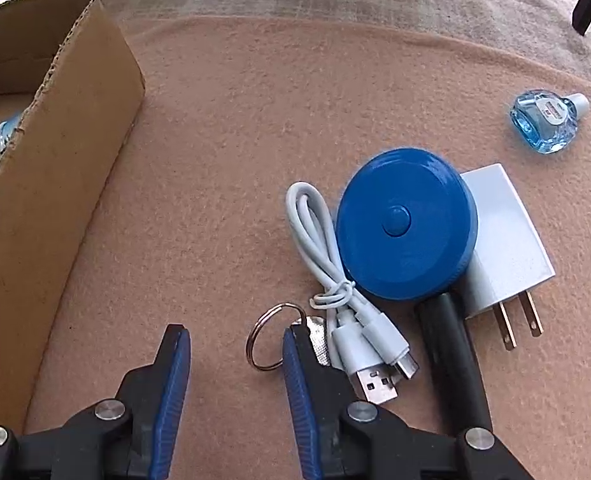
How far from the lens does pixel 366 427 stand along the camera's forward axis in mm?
75

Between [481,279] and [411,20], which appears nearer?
[481,279]

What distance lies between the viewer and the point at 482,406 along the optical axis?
0.109 metres

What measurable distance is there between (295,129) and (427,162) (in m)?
0.067

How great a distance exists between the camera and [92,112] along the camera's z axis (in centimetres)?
13.1

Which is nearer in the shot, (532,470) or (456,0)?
(532,470)

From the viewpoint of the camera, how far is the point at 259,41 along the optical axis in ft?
0.617

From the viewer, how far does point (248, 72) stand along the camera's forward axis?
0.180 m

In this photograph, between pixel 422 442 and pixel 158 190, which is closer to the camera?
pixel 422 442

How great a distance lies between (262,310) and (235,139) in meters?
0.076

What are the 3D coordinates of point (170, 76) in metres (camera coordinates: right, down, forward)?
(-0.062, -0.084, 0.182)

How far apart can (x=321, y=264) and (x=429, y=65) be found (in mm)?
123

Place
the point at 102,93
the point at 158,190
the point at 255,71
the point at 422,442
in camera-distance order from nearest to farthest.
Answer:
the point at 422,442 < the point at 102,93 < the point at 158,190 < the point at 255,71

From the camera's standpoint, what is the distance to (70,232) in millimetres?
135

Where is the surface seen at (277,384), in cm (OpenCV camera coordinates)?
(-0.5, 4.9, 12.9)

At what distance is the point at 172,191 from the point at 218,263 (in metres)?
0.039

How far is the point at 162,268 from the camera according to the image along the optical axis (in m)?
0.145

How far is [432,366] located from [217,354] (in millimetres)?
74

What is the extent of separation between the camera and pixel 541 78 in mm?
174

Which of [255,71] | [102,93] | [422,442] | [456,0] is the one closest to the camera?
[422,442]

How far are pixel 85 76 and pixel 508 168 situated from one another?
0.177 meters

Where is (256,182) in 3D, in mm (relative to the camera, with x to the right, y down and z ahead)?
(-15, -23, 157)

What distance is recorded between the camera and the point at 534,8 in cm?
20.2
